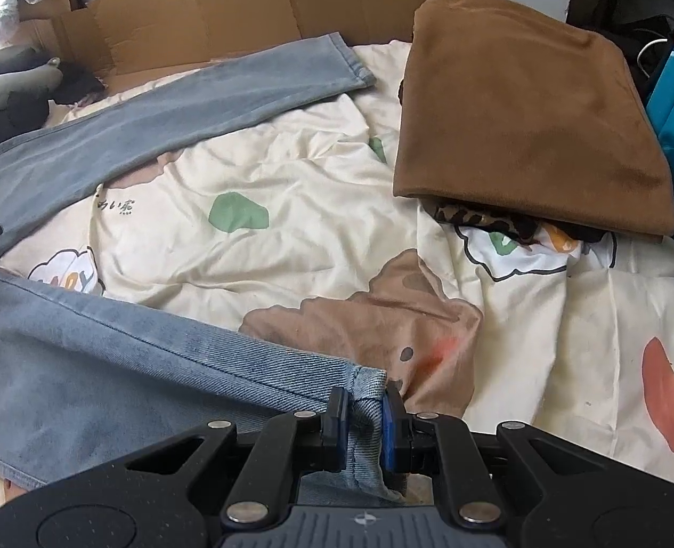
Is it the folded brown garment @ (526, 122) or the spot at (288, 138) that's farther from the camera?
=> The spot at (288, 138).
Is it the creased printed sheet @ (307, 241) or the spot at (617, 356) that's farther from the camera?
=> The creased printed sheet @ (307, 241).
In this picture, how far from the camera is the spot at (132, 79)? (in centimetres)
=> 72.2 centimetres.
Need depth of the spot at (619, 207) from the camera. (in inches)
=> 11.1 inches.
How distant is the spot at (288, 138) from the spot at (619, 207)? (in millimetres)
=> 363 millimetres.
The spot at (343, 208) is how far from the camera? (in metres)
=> 0.373 metres.
